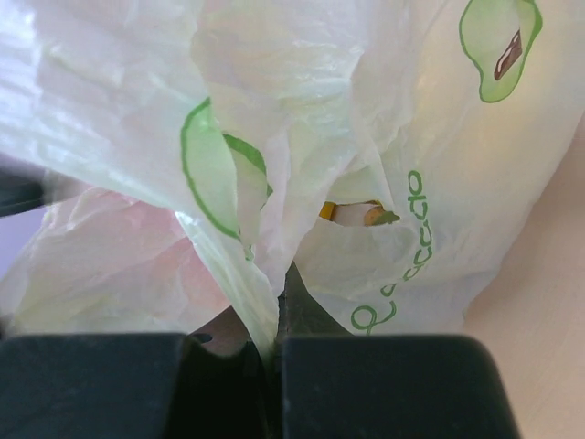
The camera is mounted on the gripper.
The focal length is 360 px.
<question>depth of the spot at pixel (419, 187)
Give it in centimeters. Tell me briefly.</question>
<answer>Measured from the camera, the spot at pixel (419, 187) is 13.8 centimeters away.</answer>
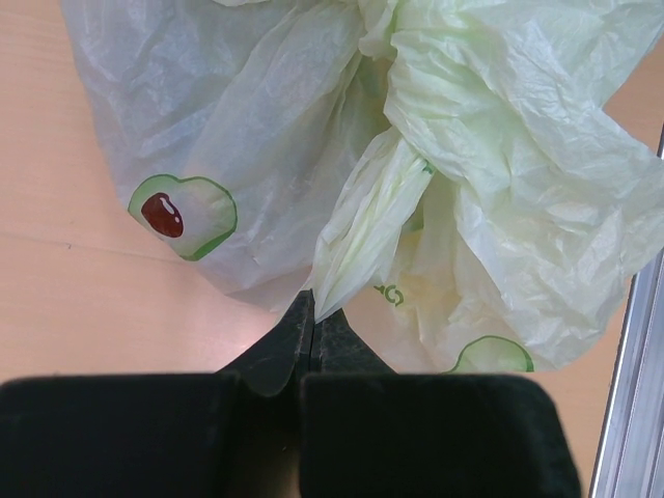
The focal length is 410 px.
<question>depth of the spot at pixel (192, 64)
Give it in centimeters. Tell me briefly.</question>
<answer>Measured from the camera, the spot at pixel (192, 64) is 16.8 centimeters away.</answer>
